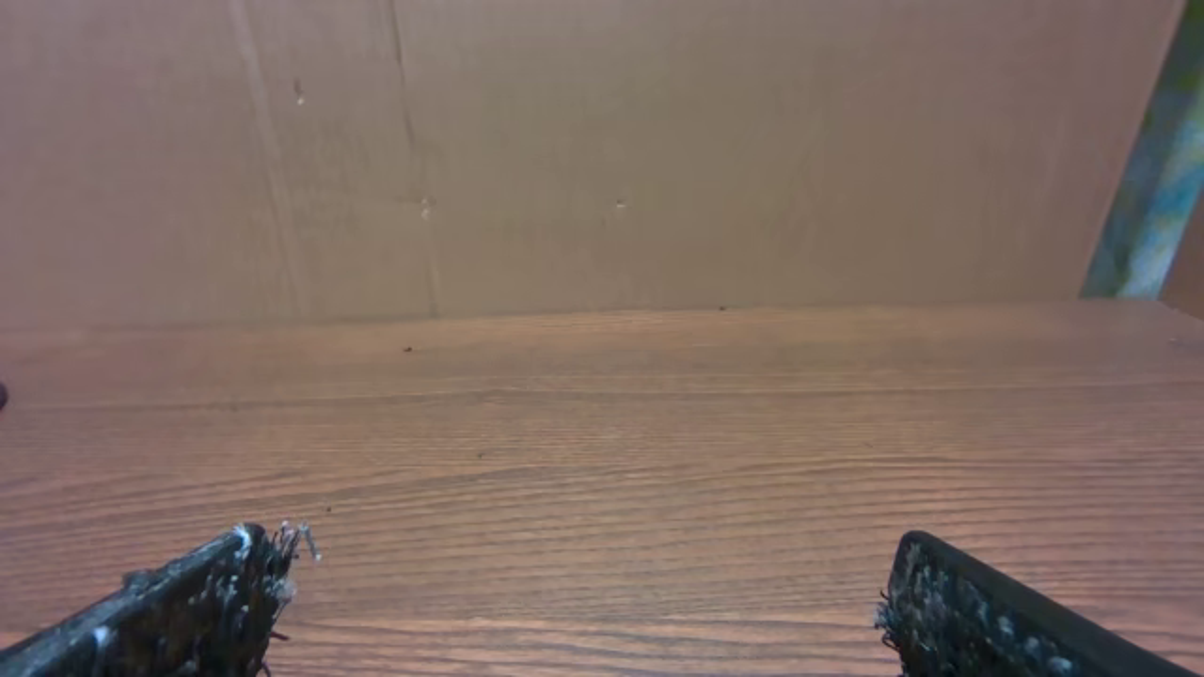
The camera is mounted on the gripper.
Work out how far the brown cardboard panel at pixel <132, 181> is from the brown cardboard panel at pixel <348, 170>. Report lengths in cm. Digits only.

21.8

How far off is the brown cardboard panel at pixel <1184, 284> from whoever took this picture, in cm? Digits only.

59.4

